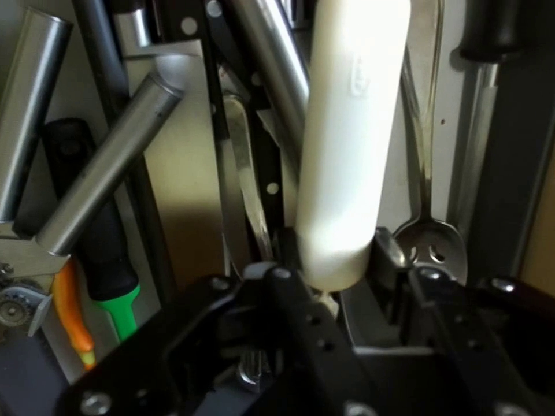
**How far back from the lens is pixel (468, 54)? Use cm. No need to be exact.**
Maybe 25 centimeters.

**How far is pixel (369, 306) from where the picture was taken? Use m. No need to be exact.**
Pixel (369, 306) sits about 0.32 meters away.

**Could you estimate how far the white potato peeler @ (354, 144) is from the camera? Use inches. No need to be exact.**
6 inches from the camera.

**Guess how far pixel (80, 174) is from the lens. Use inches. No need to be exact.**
Depth: 8 inches.

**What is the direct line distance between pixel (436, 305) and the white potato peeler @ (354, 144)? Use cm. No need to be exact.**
Best guess: 6 centimeters.

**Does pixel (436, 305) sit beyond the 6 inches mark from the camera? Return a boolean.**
False

